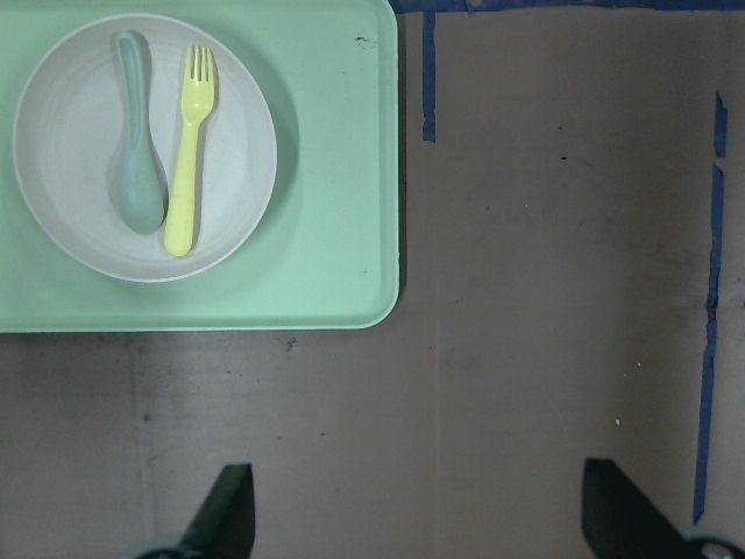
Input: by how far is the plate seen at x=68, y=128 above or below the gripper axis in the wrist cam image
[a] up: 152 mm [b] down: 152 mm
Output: a
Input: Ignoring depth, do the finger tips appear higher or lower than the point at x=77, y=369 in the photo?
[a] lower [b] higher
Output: a
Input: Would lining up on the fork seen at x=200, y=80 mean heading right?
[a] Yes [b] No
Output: b
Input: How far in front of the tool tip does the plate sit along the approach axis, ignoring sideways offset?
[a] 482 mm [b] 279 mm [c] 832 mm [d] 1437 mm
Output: b
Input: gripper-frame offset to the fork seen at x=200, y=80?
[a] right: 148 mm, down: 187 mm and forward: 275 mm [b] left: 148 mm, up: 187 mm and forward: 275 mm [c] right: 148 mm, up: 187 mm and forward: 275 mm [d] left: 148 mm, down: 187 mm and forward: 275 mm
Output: b
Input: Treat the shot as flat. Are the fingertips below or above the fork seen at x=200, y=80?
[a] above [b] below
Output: b
